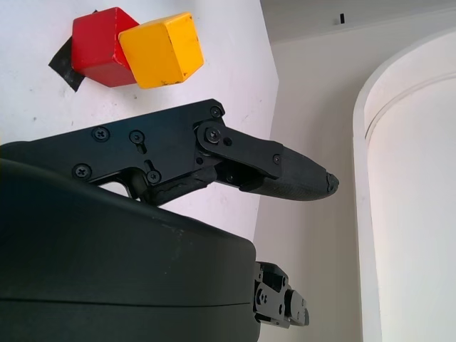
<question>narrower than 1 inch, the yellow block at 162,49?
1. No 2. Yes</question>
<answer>1.</answer>
